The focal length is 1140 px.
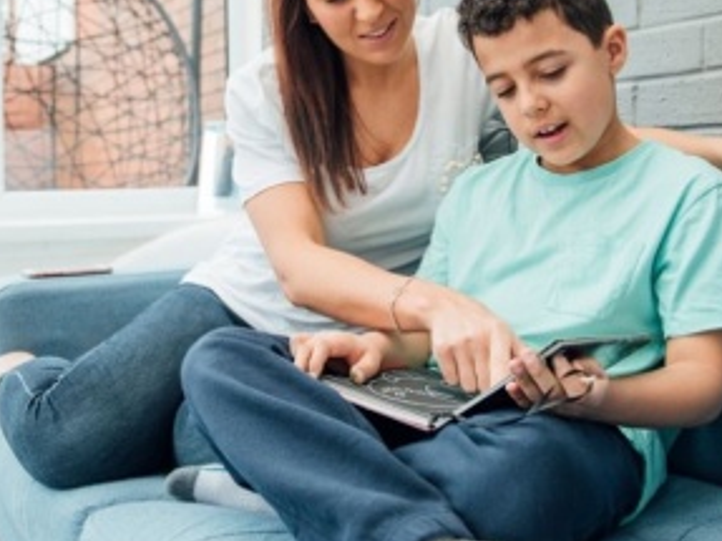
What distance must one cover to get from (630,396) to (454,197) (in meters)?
0.50

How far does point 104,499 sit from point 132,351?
249 mm

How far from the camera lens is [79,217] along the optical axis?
3.26 meters

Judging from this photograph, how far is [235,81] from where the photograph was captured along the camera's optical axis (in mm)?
1751

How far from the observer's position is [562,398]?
45.2 inches

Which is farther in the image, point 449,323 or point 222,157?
point 222,157

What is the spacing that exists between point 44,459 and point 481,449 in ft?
2.37

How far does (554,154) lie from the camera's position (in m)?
1.40

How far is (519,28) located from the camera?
136 centimetres

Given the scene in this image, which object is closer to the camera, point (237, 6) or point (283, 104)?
point (283, 104)

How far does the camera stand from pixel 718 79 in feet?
6.06

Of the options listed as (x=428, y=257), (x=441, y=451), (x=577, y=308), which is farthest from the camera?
(x=428, y=257)

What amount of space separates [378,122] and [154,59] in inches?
77.5

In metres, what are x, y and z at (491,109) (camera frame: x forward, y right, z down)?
(1.76, 0.20, -0.25)

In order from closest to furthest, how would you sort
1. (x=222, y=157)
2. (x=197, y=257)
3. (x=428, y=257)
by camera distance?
(x=428, y=257)
(x=197, y=257)
(x=222, y=157)

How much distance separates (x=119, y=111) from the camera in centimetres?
347

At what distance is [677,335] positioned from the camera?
4.20ft

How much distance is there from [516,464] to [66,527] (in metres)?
0.65

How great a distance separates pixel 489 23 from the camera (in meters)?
1.38

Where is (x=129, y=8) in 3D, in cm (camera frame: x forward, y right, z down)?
(348, -72, -81)

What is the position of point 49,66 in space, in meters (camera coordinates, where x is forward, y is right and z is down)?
(3.32, -0.93, -0.61)

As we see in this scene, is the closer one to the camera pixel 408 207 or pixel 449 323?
pixel 449 323

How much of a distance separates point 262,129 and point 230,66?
6.31 ft
